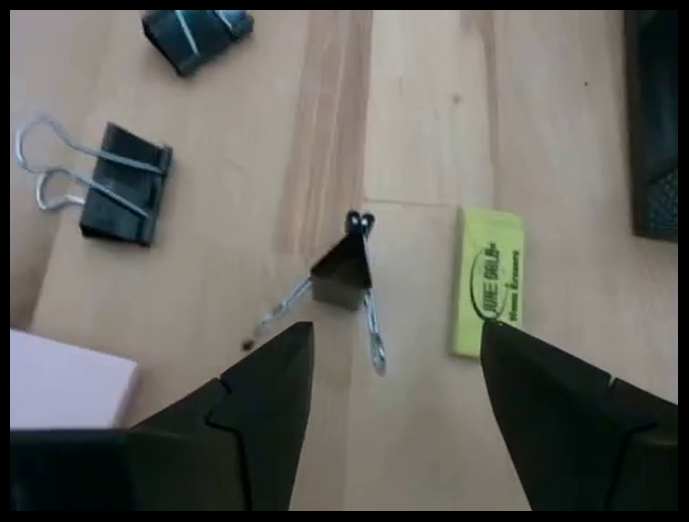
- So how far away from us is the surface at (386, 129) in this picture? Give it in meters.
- 0.156 meters
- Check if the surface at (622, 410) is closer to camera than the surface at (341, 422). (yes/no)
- yes
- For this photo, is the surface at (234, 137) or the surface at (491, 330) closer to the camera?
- the surface at (491, 330)
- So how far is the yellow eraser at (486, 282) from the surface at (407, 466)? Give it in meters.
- 0.061 meters
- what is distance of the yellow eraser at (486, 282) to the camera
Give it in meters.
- 0.143 meters
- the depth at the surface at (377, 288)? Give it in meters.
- 0.141 meters
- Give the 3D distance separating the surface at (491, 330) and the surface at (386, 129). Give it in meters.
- 0.086 meters
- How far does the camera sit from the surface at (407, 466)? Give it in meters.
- 0.128 meters
